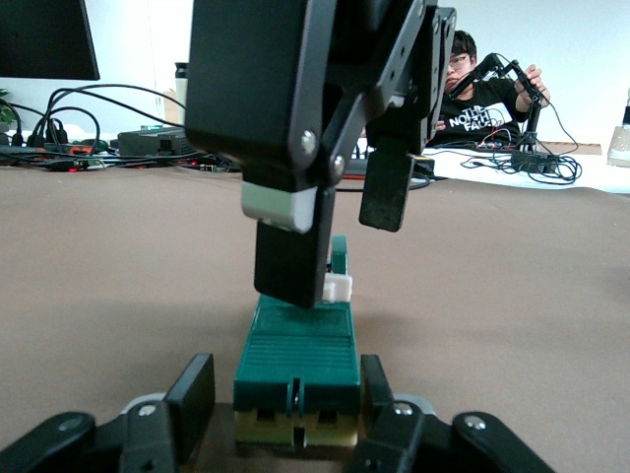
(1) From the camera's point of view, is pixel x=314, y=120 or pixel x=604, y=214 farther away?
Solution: Pixel x=604, y=214
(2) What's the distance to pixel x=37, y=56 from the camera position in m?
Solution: 0.74 m
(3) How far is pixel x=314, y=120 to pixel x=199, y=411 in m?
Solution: 0.11 m
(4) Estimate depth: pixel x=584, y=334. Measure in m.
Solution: 0.21 m
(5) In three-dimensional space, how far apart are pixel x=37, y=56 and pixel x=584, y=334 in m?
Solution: 0.97 m
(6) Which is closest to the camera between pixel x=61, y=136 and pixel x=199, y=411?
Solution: Pixel x=199, y=411
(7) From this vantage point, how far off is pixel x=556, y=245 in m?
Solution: 0.36 m
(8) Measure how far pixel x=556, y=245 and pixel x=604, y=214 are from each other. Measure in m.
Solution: 0.19 m
